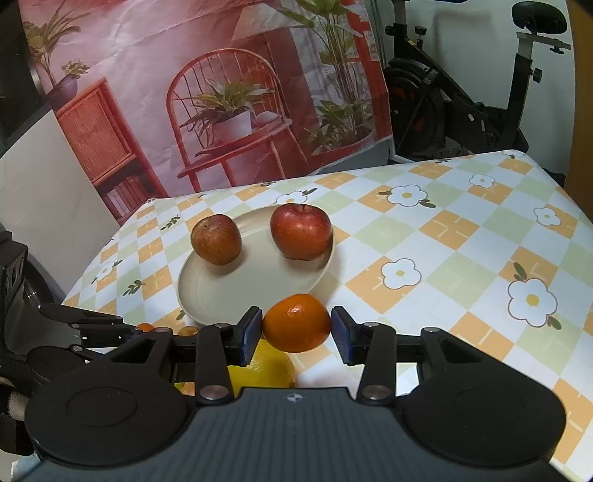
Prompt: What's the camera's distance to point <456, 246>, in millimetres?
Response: 261

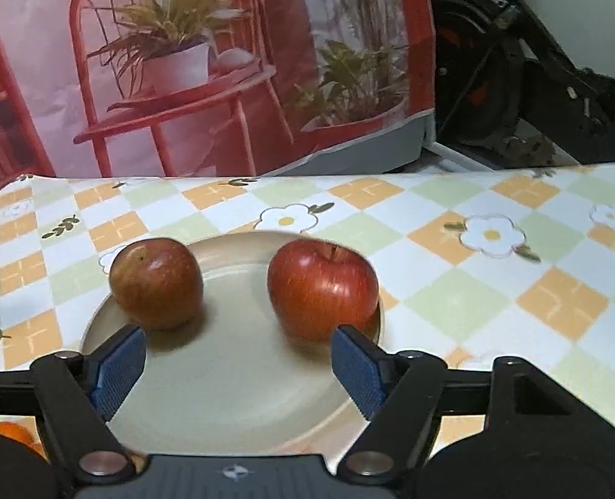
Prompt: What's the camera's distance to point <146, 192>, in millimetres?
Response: 489

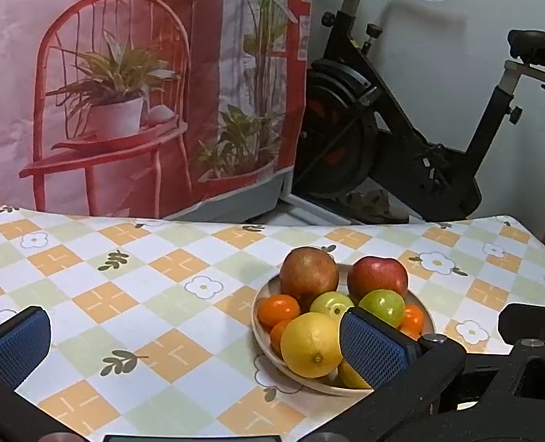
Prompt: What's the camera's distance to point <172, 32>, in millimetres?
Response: 965

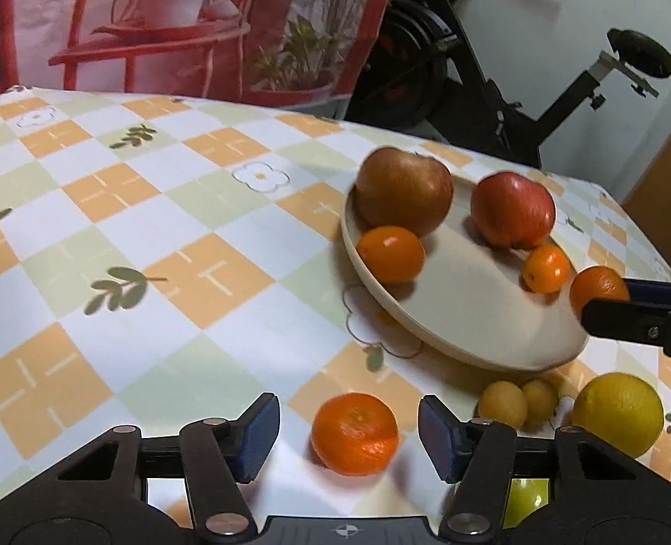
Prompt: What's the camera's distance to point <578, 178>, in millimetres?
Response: 1282

